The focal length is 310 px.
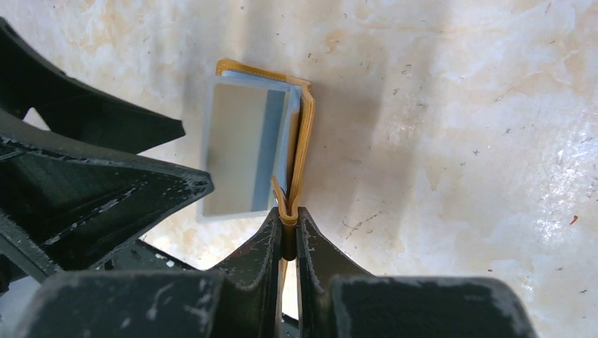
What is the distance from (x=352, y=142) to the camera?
19.5 cm

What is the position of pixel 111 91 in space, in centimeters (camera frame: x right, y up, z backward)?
(-18.7, 8.0, -30.2)

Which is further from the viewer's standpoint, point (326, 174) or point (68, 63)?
point (68, 63)

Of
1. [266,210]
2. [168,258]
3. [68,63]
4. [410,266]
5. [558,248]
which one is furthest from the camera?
[68,63]

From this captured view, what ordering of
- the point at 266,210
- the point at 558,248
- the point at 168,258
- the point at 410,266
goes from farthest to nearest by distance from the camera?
the point at 168,258 > the point at 266,210 > the point at 410,266 > the point at 558,248

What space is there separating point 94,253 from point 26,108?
0.349 feet

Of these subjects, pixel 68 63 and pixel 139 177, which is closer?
pixel 139 177

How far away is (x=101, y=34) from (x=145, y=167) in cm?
23.2

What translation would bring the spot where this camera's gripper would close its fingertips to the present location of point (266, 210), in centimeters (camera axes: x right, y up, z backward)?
(-2.0, -0.9, -7.5)

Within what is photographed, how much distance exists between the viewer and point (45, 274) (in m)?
0.130

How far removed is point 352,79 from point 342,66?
0.011 metres

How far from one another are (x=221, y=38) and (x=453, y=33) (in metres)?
0.159

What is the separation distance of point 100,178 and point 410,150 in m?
0.162

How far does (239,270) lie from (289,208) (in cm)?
7.5

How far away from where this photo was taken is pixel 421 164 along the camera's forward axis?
6.99 inches

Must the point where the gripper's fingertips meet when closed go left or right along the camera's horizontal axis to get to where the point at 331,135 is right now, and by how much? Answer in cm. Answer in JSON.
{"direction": "right", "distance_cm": 2.5}

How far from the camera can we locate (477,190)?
0.546 feet

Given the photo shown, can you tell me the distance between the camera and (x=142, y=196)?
151 mm

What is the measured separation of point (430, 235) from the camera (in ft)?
0.598

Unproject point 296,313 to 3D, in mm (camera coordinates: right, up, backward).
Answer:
(-2, -113, -242)

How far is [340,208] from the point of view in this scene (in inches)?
8.16

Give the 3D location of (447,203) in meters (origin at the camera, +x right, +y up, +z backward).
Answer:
(0.085, -0.019, -0.175)

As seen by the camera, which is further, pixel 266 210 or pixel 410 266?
pixel 266 210

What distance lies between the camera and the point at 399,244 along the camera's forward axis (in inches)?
7.56

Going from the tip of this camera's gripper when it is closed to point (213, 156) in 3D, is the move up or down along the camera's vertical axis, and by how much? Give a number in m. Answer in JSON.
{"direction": "up", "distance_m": 0.029}

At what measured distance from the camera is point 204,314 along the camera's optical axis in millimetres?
31

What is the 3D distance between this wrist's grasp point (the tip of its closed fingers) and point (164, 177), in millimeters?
66
